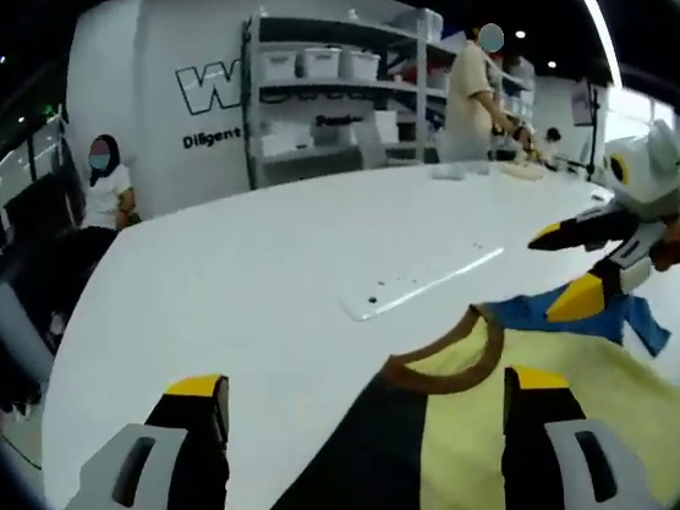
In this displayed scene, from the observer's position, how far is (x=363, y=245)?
413mm

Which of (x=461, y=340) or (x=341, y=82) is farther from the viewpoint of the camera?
(x=341, y=82)

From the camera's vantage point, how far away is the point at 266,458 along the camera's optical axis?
0.143 m

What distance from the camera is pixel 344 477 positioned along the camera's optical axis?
12.7cm

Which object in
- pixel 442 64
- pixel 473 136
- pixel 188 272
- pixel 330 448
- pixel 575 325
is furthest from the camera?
pixel 442 64

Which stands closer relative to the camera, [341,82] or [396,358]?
[396,358]

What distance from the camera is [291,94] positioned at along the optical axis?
2089mm

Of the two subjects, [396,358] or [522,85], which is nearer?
[396,358]

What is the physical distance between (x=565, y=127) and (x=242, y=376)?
18.460 feet

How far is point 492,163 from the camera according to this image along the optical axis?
117.6 cm

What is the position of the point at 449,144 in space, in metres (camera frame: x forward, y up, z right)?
(1.129, 0.551, 0.536)

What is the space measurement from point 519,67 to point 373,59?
3.510 m

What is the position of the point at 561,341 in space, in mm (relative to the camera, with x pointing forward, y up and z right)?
(191, -95, 236)

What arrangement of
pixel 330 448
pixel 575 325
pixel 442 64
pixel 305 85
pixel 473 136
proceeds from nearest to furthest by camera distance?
pixel 330 448
pixel 575 325
pixel 473 136
pixel 305 85
pixel 442 64

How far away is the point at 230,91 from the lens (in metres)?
1.806

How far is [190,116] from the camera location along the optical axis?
1.731 meters

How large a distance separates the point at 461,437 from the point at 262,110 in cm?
251.2

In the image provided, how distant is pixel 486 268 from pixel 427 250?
98mm

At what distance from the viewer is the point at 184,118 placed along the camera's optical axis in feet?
5.603

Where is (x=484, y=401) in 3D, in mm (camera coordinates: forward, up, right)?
(162, -120, 115)

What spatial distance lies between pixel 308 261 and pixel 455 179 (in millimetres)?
663

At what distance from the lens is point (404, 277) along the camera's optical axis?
13.09 inches

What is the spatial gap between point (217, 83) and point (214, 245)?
2120mm
